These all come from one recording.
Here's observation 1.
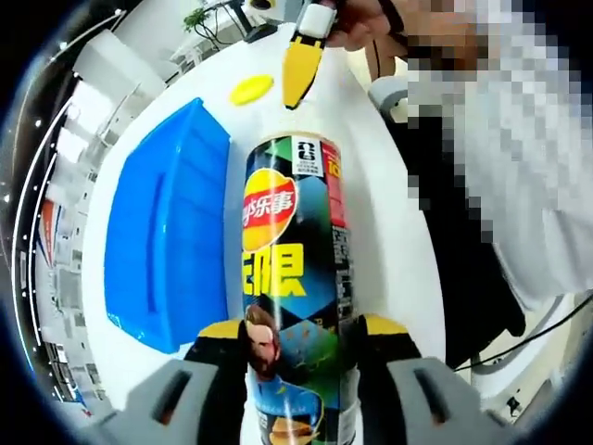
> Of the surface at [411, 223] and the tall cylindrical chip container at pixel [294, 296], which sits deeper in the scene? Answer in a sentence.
The surface at [411, 223] is the more distant one.
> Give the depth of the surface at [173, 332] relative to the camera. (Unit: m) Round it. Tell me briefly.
Somewhere near 0.09 m.
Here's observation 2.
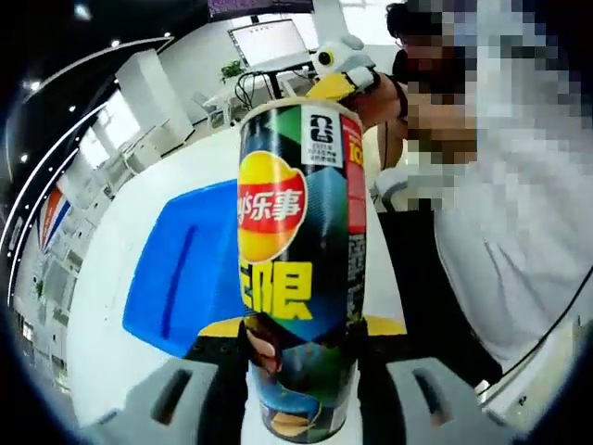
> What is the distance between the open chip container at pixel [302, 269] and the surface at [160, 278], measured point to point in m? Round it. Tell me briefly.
Around 0.28 m, point to point.
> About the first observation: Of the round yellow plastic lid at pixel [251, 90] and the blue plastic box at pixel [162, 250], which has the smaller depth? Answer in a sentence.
That would be the blue plastic box.
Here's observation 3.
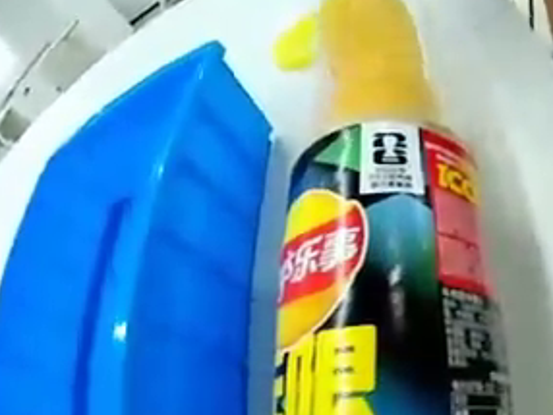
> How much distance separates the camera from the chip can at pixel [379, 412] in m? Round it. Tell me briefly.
About 0.07 m.
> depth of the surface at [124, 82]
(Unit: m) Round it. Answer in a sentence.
The camera is 0.51 m from the surface at [124, 82].
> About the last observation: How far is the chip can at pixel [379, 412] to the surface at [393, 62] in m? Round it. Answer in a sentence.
My estimate is 0.11 m.
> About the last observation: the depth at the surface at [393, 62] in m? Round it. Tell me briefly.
0.13 m from the camera.
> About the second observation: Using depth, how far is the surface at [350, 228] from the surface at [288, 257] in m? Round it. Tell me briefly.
0.03 m
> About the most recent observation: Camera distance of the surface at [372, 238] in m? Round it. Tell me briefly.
Depth: 0.09 m.
